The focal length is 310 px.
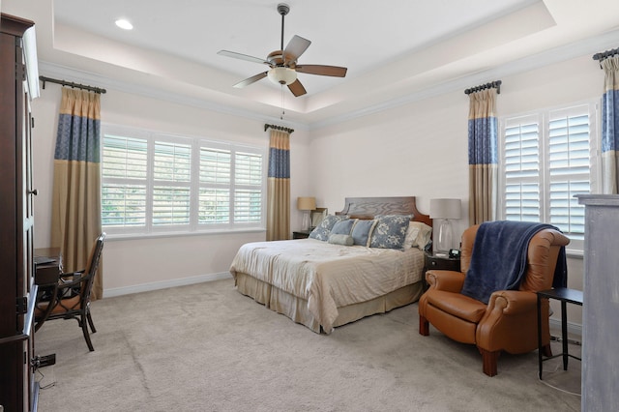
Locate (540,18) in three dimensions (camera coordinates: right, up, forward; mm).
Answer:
(2116, 1717, 2848)

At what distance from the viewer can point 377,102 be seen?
4836mm

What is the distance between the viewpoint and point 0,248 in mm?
1196

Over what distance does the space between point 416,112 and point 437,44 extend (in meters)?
1.04

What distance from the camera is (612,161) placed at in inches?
109

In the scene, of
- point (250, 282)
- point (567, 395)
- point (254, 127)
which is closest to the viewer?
point (567, 395)

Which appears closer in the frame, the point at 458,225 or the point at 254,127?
the point at 458,225

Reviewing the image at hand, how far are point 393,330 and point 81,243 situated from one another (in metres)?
3.81

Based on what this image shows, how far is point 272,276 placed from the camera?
356cm

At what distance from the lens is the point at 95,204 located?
13.0ft

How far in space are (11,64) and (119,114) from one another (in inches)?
132

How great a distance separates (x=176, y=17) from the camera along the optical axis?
316 cm

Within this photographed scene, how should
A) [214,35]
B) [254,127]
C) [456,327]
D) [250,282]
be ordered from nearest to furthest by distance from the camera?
[456,327], [214,35], [250,282], [254,127]

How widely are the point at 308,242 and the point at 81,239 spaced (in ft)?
9.53

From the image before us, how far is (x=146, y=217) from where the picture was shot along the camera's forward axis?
14.7 feet

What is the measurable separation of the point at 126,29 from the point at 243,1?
1480 millimetres

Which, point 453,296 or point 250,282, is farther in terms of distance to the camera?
point 250,282

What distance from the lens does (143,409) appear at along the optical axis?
6.25 ft

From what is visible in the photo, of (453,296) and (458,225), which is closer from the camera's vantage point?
(453,296)

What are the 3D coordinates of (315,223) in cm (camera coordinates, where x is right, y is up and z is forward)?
(12, -35, 611)

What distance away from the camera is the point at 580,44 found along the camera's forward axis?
306 centimetres

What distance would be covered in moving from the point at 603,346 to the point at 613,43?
3164 mm

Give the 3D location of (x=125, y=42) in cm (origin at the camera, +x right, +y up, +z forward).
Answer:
(-218, 194, 368)
